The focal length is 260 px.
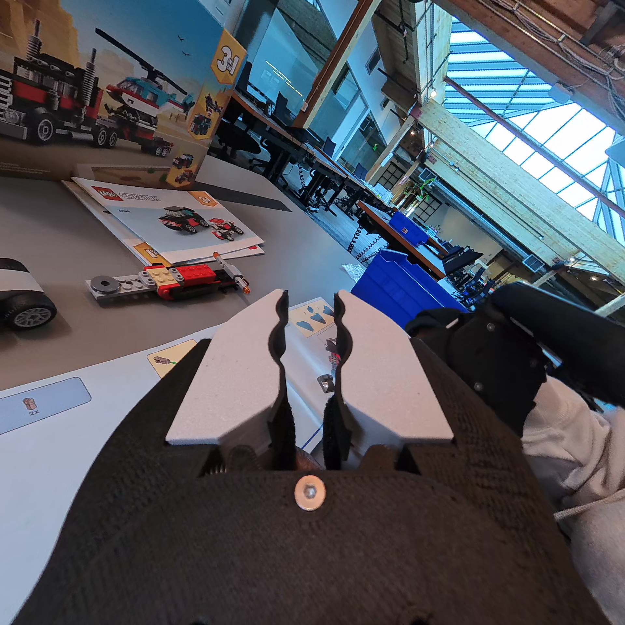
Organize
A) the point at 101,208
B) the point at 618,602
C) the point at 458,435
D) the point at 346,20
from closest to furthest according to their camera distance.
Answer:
the point at 458,435, the point at 618,602, the point at 101,208, the point at 346,20

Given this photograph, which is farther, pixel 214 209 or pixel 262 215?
pixel 262 215

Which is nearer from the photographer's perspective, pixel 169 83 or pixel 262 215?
pixel 169 83

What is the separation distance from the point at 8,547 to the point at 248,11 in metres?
6.294

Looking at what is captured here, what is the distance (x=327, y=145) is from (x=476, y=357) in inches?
212.46

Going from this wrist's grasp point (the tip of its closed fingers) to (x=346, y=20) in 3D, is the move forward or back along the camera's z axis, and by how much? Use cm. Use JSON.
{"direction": "forward", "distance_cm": 436.6}

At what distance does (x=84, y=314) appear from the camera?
172 millimetres

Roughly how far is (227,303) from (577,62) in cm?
485.1

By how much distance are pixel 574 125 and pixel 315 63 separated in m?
4.997

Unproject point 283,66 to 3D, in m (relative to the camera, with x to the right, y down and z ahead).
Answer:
(-0.515, -4.304, 4.583)

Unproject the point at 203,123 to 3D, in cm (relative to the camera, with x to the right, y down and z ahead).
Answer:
(-13.6, -23.7, 32.9)

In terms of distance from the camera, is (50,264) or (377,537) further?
(50,264)

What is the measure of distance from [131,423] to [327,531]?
5.4 cm

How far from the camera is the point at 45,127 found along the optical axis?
21.0 centimetres

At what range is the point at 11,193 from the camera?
0.672 ft

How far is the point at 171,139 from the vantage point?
0.308 meters

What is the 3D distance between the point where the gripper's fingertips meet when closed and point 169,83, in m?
0.287

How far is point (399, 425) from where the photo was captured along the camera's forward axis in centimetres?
6.5

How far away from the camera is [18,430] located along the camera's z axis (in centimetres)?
11.7

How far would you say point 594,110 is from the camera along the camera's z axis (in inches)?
120.13

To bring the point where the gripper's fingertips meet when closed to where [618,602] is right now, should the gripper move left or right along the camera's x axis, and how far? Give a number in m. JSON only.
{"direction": "right", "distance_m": 0.203}

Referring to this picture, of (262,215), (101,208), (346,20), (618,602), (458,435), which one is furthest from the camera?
(346,20)

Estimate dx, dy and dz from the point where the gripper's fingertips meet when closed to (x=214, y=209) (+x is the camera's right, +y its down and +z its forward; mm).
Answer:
(-150, -149, 258)

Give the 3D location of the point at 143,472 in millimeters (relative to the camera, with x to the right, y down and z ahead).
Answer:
(-36, 34, 56)

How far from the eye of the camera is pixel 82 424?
13.2 centimetres

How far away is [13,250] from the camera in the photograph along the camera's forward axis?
17.4 cm

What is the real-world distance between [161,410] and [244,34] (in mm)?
6178
